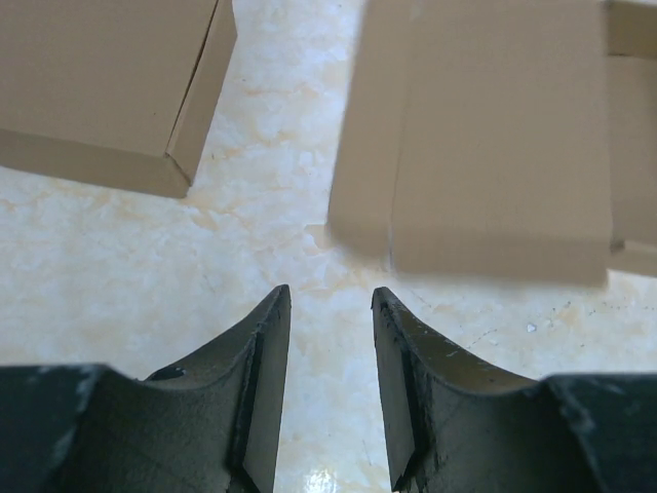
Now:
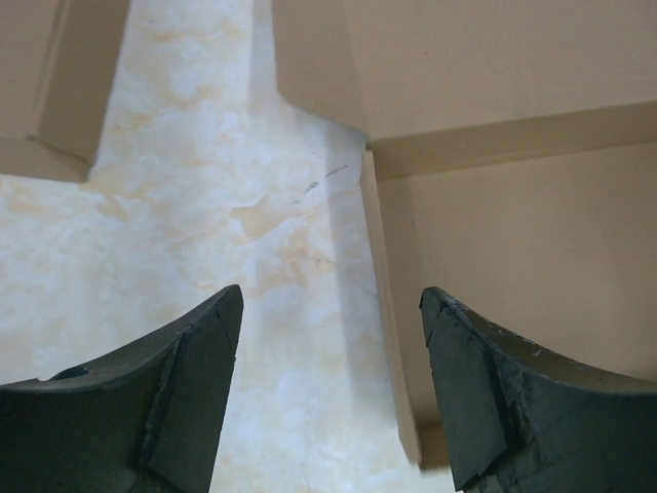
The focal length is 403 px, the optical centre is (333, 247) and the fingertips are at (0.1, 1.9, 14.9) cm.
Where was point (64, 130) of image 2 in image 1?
[184, 154]
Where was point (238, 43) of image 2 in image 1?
[313, 101]
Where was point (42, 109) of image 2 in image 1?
[177, 135]
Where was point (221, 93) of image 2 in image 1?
[298, 137]
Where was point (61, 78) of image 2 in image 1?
[189, 114]
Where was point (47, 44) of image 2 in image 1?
[185, 89]
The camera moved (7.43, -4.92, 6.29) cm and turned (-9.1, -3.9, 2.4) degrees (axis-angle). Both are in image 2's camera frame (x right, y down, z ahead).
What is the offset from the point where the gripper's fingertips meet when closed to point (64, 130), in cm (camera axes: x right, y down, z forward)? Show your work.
Match in image 1: (184, 154)
Lens distortion: small
Without the rotation = (184, 154) rotated by (9.1, 3.9, -2.4) degrees = (203, 93)
Disparity in x = 203 - 64 = 139 px
Pixels from centre = 203 - 333 = -130 px
Depth = (focal length * move right - pixels from centre * move ahead) / disparity = (403 * 7.43 - (-130) * 6.29) / 139 = (2994.29 - (-817.7)) / 139 = 3811.99 / 139 = 27.4 cm
Right of the camera: about -18.6 cm
Down from the camera: about -8.0 cm
Offset = (right, down, depth) - fingertips = (-18.6, -8.0, 27.4) - (0.1, 1.9, 14.9) = (-18.7, -9.9, 12.5) cm
Is that point where the fingertips would close? no
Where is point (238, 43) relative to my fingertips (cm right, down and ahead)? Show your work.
Match in image 1: (313, 101)
Lens distortion: small
Without the rotation = (313, 101) rotated by (9.1, 3.9, -2.4) degrees = (332, 24)
Disparity in x = 332 - 238 = 94 px
Pixels from centre = 332 - 333 = -1 px
Depth = (focal length * move right - pixels from centre * move ahead) / disparity = (403 * 7.43 - (-1) * 6.29) / 94 = (2994.29 - (-6.29)) / 94 = 3000.58 / 94 = 31.9 cm
Right of the camera: about -7.6 cm
Down from the camera: about -16.3 cm
Offset = (right, down, depth) - fingertips = (-7.6, -16.3, 31.9) - (0.1, 1.9, 14.9) = (-7.7, -18.2, 17.0) cm
Is that point where the fingertips would close? no
